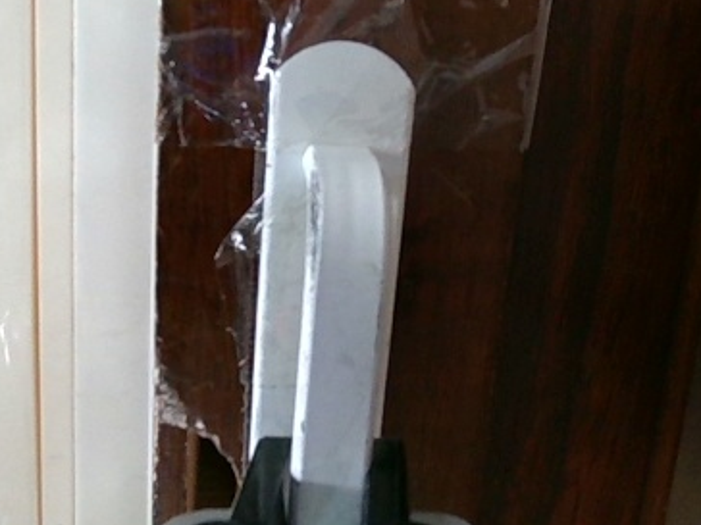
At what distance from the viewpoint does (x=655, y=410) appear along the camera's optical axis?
30.3cm

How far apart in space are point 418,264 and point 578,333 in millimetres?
141

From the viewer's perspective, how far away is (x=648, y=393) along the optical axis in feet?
0.982

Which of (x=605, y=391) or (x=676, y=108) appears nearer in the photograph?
(x=676, y=108)

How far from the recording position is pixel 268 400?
0.539 feet

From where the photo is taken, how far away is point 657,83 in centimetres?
25.8

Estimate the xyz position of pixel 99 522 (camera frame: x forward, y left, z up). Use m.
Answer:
(0.292, 0.094, -0.097)

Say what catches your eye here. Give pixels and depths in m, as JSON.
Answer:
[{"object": "handle", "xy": [332, 308], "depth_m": 0.134}]

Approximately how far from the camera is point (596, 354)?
11.41 inches

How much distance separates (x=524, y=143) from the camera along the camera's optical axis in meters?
0.162

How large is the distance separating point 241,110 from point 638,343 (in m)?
0.202

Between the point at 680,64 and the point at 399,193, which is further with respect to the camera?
the point at 680,64

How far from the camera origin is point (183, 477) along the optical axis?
18.8cm

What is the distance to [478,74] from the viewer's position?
155 mm

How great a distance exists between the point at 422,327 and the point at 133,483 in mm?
167

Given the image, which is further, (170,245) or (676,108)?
(676,108)

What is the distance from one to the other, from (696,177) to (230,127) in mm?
193

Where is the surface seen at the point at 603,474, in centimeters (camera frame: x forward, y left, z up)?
(30.8, -10.4, -8.6)
